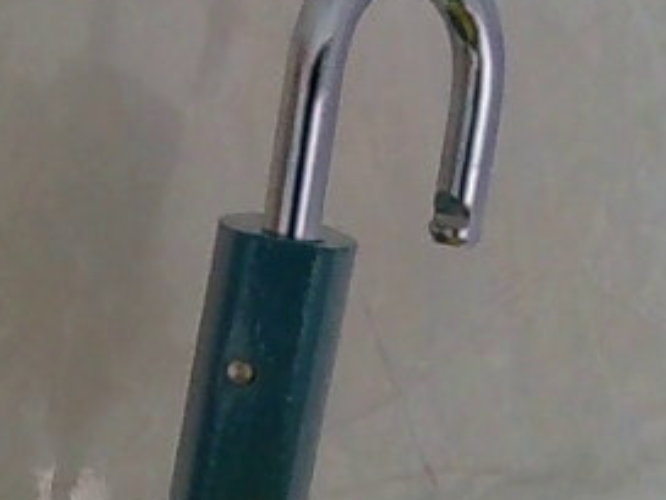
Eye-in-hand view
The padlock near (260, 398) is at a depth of 0.070 metres.
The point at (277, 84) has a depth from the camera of 0.110 metres.
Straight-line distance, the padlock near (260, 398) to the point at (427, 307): 0.062 metres.
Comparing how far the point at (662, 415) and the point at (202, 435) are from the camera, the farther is the point at (662, 415).
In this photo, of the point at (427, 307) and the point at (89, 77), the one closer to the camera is the point at (89, 77).
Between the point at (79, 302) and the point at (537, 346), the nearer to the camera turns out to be the point at (79, 302).
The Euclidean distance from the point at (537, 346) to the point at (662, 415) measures 0.028 metres.
